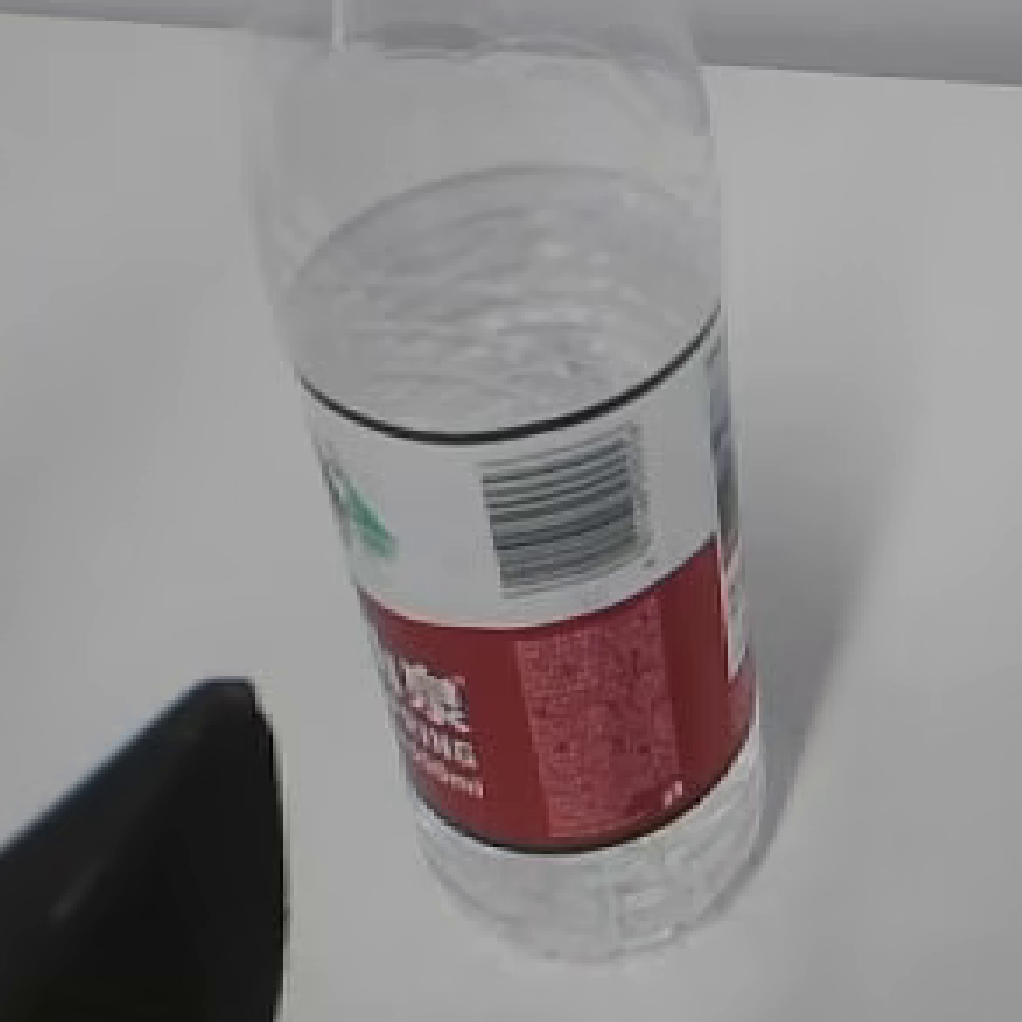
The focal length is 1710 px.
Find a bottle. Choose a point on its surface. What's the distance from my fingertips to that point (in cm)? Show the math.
Where the fingertips would meet: pixel (713, 773), depth ≈ 12.1 cm
Bottle: pixel (484, 141), depth ≈ 20.9 cm
Ahead = object depth − fingertip depth = 20.9 − 12.1 = 8.8 cm
Right of the fingertips ≈ -2.9 cm
Down from the fingertips ≈ -5.9 cm
Total distance = √(ahead² + right² + down²) = √(8.8² + (-2.9)² + (-5.9)²) = 11.0 cm
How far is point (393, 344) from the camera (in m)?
0.221
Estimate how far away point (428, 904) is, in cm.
31.6
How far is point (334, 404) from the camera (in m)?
0.231
